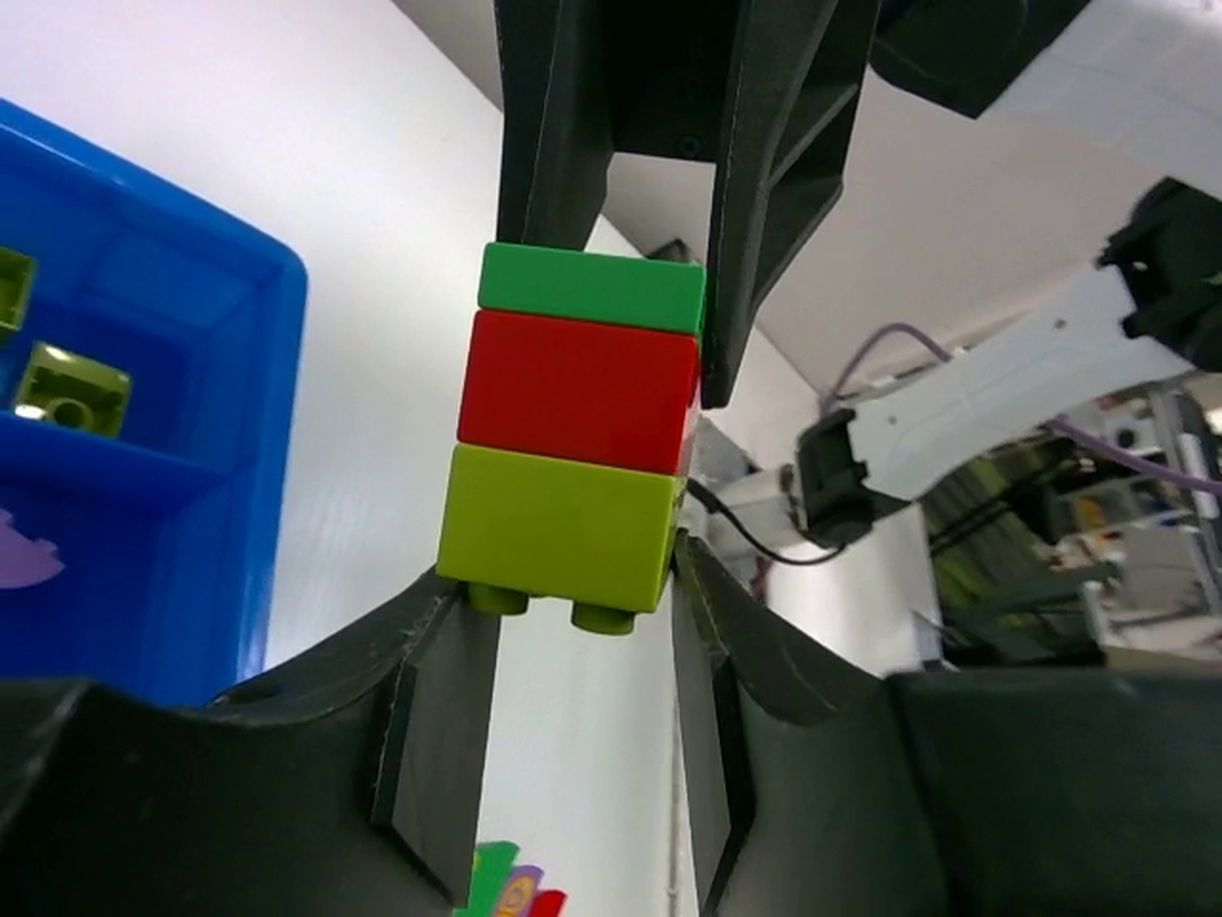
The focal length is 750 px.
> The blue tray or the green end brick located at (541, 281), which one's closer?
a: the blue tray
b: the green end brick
b: the green end brick
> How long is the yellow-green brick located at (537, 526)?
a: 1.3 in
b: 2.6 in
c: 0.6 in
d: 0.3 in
a: 1.3 in
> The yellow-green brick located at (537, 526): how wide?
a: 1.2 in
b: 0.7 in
b: 0.7 in
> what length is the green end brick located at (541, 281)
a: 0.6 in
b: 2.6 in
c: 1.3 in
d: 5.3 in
c: 1.3 in
